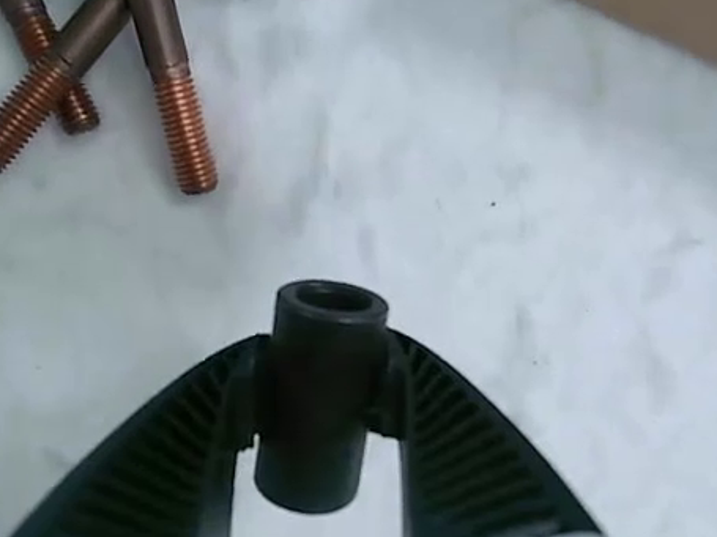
**Question:** Tell me the depth offset from the point at <470, 498> to the point at <399, 49>. A rough figure will do.
**Answer:** by 8 centimetres

**Question:** Range to the black sleeve seen at <319, 425>? A rough figure will do.
**Answer:** 12 centimetres, roughly.

**Question:** What is the direct line distance between the black sleeve seen at <319, 425> and the point at <534, 506>? A rough figure will do.
**Answer:** Approximately 4 centimetres.

**Question:** Which one is more in the foreground, the point at <429, 435> or the point at <675, 323>?
**Answer:** The point at <429, 435> is in front.

**Question:** Tell me how far into the scene the point at <479, 229> sits, measured from the camera. A rough figure will do.
**Answer:** 18 centimetres or so.

**Question:** Depth order question: does the point at <705, 71> come after the point at <534, 506> going away from the camera? Yes or no?
**Answer:** yes

**Question:** Q: distance between the point at <479, 229> and the point at <429, 435>? A rough figure will do.
**Answer:** Estimated: 8 centimetres.

